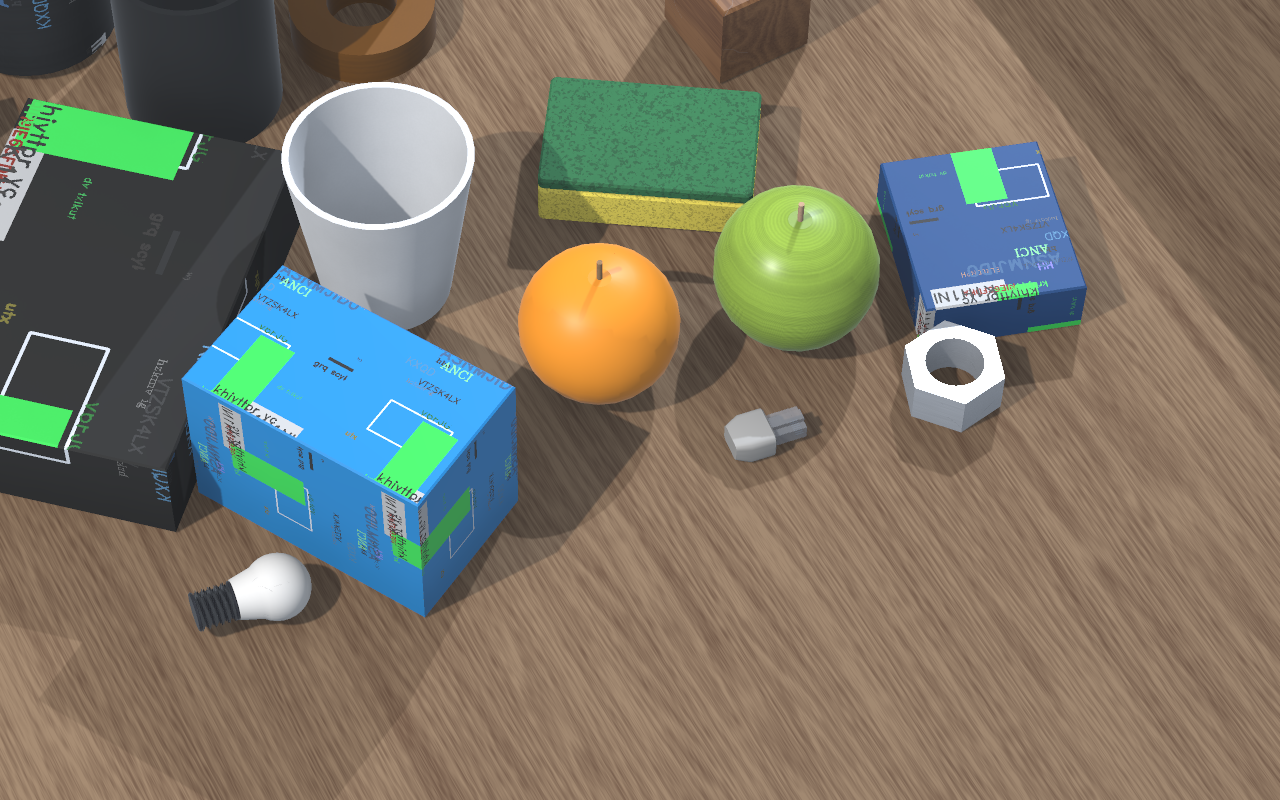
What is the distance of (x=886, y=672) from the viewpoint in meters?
1.419

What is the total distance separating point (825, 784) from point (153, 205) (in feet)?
1.246

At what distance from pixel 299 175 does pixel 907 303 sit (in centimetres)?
26.8

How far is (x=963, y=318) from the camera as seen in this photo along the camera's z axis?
4.930ft

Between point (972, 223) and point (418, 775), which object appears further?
point (972, 223)

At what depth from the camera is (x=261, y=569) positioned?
1.412 metres

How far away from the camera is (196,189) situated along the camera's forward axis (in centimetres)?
150.3

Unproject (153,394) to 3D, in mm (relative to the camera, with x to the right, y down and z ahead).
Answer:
(-198, -2, 1439)

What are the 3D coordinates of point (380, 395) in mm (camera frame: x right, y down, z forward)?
(-102, -2, 1396)

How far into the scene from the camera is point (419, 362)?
1.406m

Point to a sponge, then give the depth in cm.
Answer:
(647, 154), 154.0 cm

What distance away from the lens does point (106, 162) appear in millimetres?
1511

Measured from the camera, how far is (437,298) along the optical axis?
151.1cm

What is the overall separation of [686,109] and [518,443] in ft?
0.585

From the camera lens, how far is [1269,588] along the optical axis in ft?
4.741

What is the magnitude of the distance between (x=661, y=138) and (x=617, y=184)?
3.2 centimetres

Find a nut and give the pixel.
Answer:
[955,354]

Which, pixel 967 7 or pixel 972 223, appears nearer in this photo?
pixel 972 223
